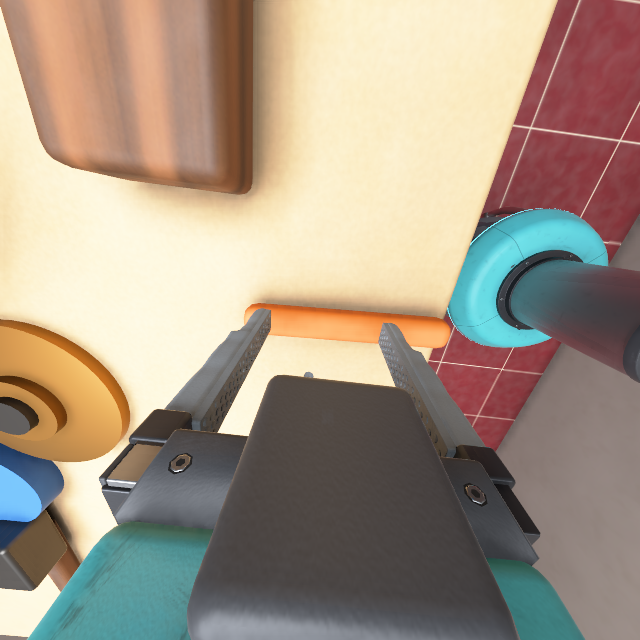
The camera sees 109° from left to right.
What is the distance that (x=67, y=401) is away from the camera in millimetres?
242

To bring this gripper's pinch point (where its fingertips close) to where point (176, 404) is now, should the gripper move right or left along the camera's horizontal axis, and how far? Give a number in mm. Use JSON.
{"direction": "left", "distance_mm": 54}

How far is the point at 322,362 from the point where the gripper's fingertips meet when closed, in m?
0.08

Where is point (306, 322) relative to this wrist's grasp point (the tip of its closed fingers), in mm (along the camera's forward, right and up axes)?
(21, -16, 2)

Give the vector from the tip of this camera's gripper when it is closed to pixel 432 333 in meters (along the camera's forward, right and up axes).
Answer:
(0.022, 0.090, -0.007)

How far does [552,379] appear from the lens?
105.3 cm

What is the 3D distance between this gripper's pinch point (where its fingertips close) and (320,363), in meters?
0.08

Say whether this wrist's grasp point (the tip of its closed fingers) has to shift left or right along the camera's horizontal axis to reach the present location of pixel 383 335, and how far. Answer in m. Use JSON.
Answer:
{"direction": "right", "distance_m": 0.040}

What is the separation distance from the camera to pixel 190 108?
11.0 cm

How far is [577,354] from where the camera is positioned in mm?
966

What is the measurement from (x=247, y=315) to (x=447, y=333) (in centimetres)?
16.8

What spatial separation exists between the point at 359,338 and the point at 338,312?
0.093 ft

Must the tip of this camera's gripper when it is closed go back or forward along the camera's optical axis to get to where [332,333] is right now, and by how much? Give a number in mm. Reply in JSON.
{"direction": "forward", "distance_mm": 24}

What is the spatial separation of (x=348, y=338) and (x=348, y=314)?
21mm

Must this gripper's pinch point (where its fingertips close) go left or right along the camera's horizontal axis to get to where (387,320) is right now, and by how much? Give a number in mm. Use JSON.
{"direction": "right", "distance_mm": 52}

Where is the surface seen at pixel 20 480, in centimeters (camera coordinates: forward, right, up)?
(27.8, -36.5, -19.5)

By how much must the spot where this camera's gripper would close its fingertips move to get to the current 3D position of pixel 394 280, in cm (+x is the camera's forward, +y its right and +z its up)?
(3.1, 6.1, 3.9)

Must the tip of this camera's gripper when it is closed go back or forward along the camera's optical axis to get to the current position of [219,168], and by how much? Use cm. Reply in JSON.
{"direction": "back", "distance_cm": 4.7}

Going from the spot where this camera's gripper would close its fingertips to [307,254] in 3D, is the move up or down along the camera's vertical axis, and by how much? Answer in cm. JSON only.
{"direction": "up", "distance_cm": 6.0}

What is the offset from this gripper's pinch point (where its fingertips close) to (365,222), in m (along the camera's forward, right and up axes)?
(0.014, 0.032, 0.082)
